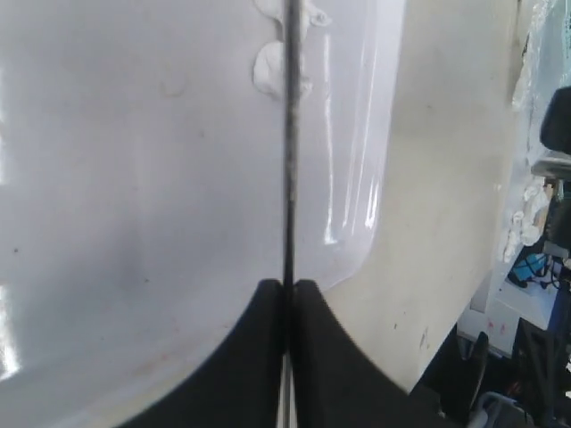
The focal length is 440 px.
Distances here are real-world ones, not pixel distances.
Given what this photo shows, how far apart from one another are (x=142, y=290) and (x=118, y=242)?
0.021 metres

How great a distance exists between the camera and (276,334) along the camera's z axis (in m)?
0.088

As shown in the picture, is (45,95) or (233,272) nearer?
(45,95)

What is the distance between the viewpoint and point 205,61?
15.4 cm

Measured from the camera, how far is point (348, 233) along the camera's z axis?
0.857 feet

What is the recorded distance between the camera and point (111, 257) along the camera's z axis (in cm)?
13.7

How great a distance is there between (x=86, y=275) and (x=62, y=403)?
39 mm

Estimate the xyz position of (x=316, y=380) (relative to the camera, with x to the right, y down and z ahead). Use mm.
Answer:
(5, 30, 71)

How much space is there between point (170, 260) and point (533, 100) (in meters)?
0.735

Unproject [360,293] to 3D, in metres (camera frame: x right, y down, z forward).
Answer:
(0.051, 0.066, 0.294)

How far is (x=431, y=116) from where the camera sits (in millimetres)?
354

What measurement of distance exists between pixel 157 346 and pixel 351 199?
0.463 feet

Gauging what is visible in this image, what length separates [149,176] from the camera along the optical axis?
5.63 inches

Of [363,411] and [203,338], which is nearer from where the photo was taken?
[363,411]

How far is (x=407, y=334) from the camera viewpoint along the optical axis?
1.335 ft

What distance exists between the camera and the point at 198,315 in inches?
6.73

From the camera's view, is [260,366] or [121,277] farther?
[121,277]

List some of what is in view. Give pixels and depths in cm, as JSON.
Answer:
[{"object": "skewer", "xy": [291, 134], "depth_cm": 20.3}, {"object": "tray", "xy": [134, 178], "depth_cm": 13.9}]
